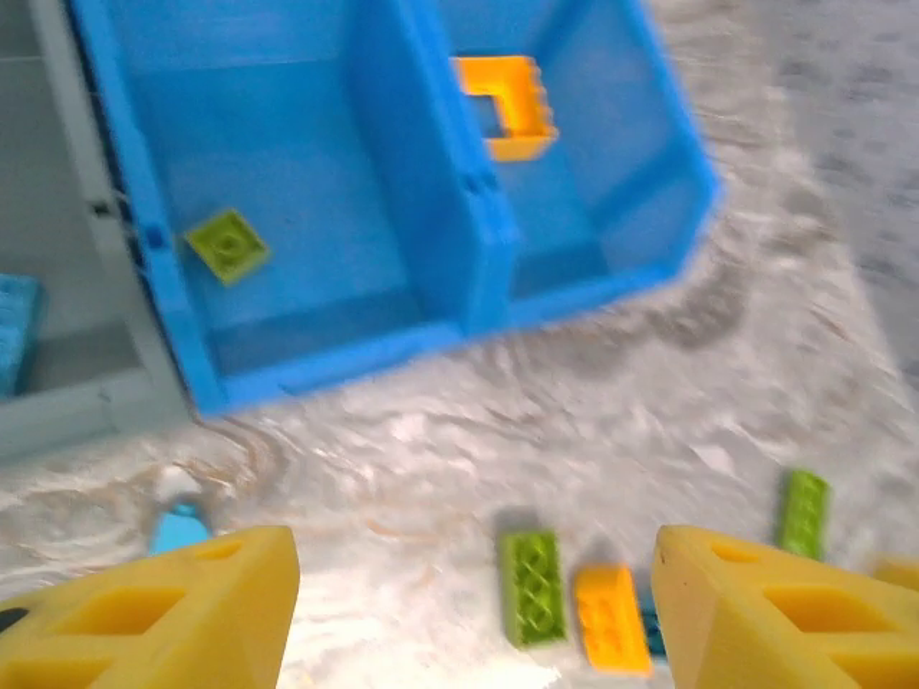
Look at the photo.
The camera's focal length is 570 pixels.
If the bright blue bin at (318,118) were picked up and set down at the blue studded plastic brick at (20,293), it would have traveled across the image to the left.
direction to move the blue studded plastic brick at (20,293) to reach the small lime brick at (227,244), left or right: right
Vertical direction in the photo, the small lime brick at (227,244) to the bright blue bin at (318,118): up.
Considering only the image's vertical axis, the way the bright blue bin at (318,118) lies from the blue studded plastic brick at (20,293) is up.
